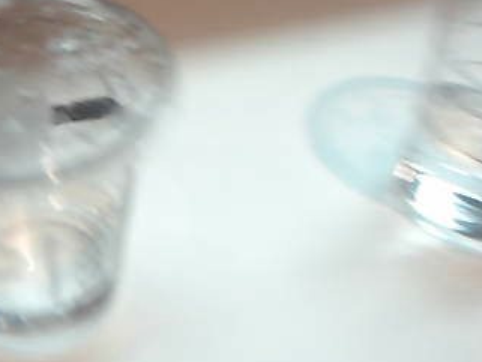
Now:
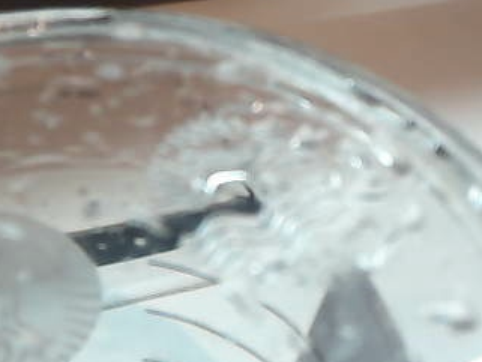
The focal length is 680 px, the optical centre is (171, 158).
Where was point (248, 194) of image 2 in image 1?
[109, 95]
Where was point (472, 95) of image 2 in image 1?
[255, 33]
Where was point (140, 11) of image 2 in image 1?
out of view
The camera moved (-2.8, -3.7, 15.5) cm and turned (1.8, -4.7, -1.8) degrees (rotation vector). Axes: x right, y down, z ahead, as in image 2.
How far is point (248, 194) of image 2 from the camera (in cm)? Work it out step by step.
Match in image 1: (109, 95)
Lens distortion: small
Without the rotation = (109, 95) rotated by (-1.8, 4.7, 1.8) degrees = (167, 116)
Parallax in x = 167 − 248 = -81 px
Pixels from centre = 167 − 171 = -4 px
Depth = (focal length × move right − pixels from centre × move ahead) / parallax = (680 × (-2.8) − (-4) × 15.5) / (-81) = (-1904 − (-62)) / (-81) = -1842 / (-81) = 22.7 cm
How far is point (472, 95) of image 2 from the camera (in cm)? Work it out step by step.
Match in image 1: (255, 33)
Lens distortion: small
Without the rotation = (255, 33) rotated by (-1.8, 4.7, 1.8) degrees = (315, 57)
Parallax in x = 315 − 472 = -157 px
Pixels from centre = 315 − 171 = 144 px
Depth = (focal length × move right − pixels from centre × move ahead) / parallax = (680 × (-2.8) − 144 × 15.5) / (-157) = (-1904 − 2232) / (-157) = -4136 / (-157) = 26.3 cm
